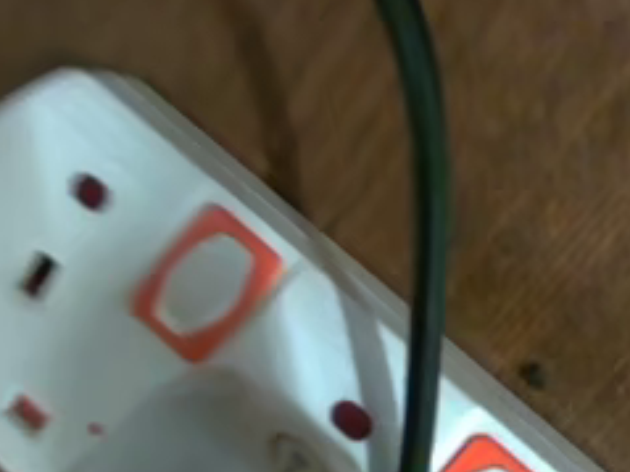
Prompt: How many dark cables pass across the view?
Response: One dark cable passes across the view.

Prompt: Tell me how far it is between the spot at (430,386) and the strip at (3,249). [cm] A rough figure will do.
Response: 7

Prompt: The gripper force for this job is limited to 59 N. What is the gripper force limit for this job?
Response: 59 N

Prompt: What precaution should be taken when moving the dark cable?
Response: Move it gently, without sharp bends

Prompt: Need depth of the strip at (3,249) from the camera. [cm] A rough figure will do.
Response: 14

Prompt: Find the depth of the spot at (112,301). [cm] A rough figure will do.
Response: 14

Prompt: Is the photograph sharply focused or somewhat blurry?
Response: Somewhat blurry

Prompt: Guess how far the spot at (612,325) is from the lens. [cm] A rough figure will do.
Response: 14

